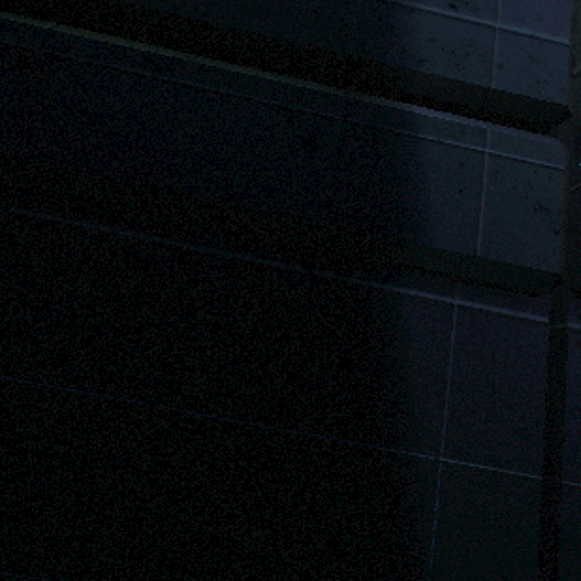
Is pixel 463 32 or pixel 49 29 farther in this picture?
pixel 463 32

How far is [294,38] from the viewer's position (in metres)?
2.94

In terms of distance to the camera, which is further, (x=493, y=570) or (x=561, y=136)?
(x=561, y=136)

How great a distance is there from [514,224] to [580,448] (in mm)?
1126

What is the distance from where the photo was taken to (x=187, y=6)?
2.88m

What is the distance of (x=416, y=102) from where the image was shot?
3172 mm

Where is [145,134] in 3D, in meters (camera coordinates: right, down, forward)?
(-0.68, -0.75, 2.76)

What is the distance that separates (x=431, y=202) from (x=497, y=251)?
1.29 ft

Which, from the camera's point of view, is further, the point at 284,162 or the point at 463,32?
the point at 463,32

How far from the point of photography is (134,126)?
2.76 m

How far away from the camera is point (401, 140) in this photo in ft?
9.66

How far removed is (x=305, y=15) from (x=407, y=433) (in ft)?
7.01

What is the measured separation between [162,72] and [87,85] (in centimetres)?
36

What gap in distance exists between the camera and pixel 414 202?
291 centimetres

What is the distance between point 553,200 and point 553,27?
39.8 inches

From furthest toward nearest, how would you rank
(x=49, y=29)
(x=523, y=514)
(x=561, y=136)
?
1. (x=561, y=136)
2. (x=523, y=514)
3. (x=49, y=29)

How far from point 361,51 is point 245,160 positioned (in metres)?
0.87

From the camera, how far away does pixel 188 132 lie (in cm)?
279

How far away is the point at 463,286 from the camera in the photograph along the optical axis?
310 centimetres

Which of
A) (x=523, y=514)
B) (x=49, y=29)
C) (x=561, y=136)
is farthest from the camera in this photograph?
(x=561, y=136)

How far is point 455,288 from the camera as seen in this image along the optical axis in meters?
3.10

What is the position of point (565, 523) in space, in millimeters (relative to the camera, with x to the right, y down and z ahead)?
(1282, 1063, 3004)

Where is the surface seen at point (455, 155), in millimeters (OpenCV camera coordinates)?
(833, -692, 2974)
